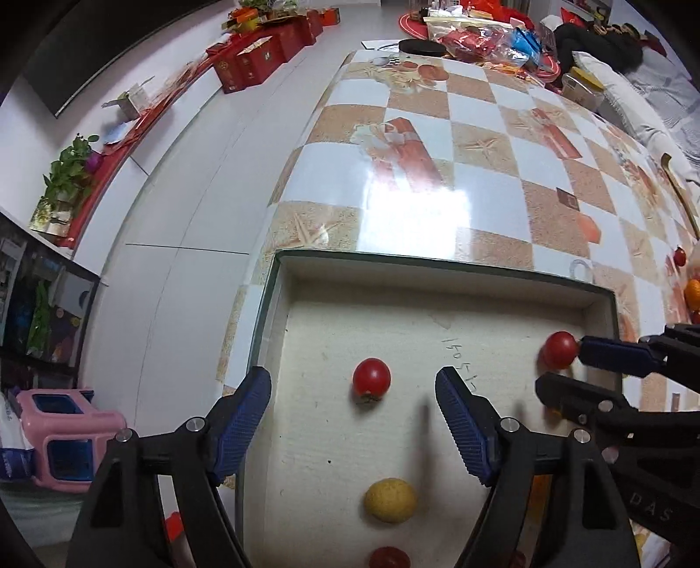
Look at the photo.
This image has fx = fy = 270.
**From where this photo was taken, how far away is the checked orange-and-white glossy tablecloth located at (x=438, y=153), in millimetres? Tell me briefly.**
Close to 194 millimeters.

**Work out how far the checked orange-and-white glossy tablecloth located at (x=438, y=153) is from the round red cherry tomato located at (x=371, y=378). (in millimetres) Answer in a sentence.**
I'd say 184 millimeters.

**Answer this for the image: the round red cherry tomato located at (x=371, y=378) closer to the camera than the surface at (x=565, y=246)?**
yep

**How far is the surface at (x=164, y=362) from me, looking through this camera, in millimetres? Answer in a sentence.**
The surface at (x=164, y=362) sits about 751 millimeters away.

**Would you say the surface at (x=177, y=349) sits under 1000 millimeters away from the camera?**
yep

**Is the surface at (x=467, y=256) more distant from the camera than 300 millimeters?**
nope

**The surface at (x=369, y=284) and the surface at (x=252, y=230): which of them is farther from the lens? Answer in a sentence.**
It's the surface at (x=252, y=230).

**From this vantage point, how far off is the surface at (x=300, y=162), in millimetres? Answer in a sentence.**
The depth is 195 millimeters.

